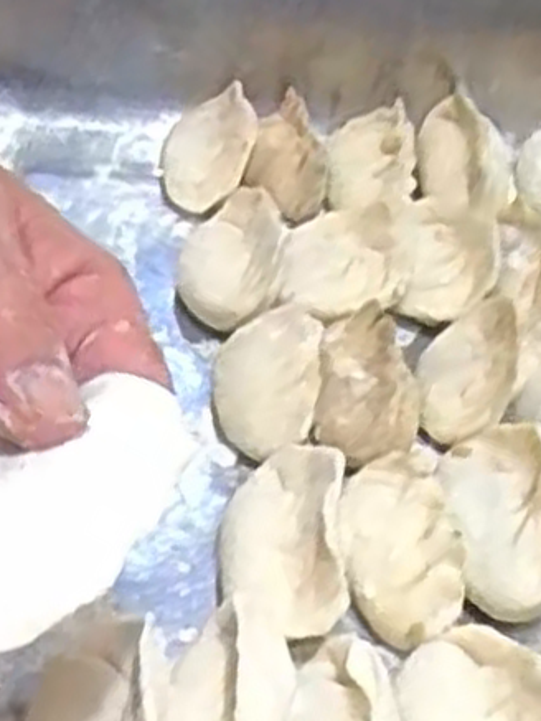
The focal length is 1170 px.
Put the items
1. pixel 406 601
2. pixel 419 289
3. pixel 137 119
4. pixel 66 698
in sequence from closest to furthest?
pixel 66 698
pixel 406 601
pixel 419 289
pixel 137 119

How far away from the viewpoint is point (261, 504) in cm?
33.7

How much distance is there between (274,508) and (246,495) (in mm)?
15

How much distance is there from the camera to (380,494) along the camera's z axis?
0.34 meters

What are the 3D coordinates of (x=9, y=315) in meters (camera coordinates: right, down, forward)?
(-0.050, -0.008, 0.220)

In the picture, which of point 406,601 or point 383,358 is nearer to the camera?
point 406,601

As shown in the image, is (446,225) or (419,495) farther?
(446,225)

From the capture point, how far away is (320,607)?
30.6cm

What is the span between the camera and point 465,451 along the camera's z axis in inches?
14.32

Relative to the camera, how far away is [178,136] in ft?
1.50

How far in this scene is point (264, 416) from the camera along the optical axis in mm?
363

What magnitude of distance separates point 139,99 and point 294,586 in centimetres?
22.8

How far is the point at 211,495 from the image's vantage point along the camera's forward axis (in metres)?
0.36

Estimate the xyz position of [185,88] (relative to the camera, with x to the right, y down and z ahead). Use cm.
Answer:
(-3.5, -11.1, 47.3)

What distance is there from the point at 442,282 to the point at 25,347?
0.715 feet

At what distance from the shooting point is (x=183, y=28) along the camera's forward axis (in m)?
0.47

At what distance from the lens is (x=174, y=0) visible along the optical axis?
0.46m

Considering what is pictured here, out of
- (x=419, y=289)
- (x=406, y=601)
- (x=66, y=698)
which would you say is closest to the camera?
(x=66, y=698)

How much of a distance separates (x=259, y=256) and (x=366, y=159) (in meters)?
0.09

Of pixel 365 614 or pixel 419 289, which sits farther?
pixel 419 289

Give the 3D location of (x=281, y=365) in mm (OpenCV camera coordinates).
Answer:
(3, 1, 370)

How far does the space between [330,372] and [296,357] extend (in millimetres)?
12

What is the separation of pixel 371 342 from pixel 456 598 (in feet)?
0.29
